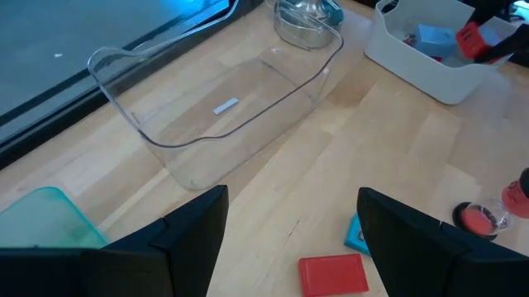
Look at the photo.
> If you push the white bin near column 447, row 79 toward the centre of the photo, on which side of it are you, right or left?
Right
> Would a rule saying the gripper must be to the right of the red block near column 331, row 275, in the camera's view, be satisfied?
No
